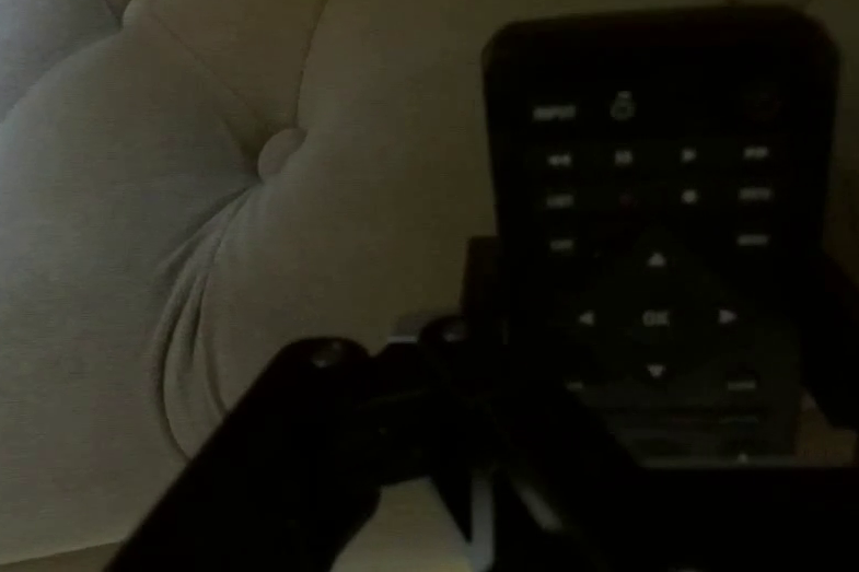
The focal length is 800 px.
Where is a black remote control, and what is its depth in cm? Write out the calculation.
Position in the image: (660, 108)
Endpoints: (501, 247), (821, 229)
Size in pixels = √((821 - 501)² + (247 - 229)²) = 321 px
Real size ≈ 5.6 cm
Depth = focal length · real size / size in pixels = 800 · 5.6 / 321 = 14.0 cm
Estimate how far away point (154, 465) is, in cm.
22.4
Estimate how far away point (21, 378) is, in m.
0.237
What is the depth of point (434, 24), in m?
0.234
